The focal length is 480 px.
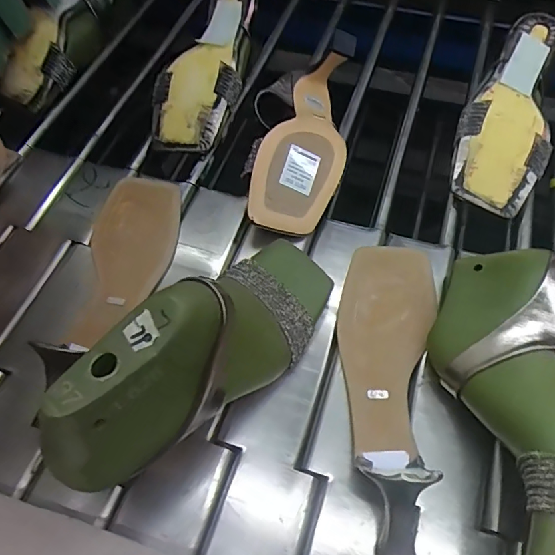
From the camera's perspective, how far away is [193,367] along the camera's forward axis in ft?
0.89

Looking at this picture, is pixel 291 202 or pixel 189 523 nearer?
pixel 189 523

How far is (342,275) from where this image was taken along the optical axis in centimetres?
41.7

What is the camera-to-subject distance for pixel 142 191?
0.47 m

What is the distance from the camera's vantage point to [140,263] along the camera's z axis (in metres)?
0.43

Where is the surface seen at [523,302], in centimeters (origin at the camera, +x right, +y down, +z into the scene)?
(17.2, 1.7, 33.4)

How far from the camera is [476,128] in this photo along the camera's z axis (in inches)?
17.56

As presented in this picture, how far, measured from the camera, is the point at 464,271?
38.5 cm

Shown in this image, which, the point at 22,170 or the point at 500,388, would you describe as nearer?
the point at 500,388

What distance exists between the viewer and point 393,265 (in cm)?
42.2

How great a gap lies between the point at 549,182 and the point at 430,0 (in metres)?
0.33

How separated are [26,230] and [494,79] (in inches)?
18.78

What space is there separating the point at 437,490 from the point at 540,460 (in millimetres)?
83

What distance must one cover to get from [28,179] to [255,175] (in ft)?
0.86

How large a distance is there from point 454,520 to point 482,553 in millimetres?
24

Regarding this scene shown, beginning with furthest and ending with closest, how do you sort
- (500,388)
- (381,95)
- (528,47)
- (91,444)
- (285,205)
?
(381,95), (528,47), (285,205), (500,388), (91,444)

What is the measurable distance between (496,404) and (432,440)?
0.06 metres

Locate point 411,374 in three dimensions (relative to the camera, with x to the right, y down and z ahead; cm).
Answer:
(10.4, 7.6, 37.0)

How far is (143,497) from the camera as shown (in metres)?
0.33

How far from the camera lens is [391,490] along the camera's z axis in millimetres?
292

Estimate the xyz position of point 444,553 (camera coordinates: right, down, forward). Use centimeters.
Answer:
(10.8, 17.9, 30.9)

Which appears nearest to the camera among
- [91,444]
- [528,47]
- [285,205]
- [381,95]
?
[91,444]

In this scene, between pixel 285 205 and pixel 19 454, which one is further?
pixel 285 205
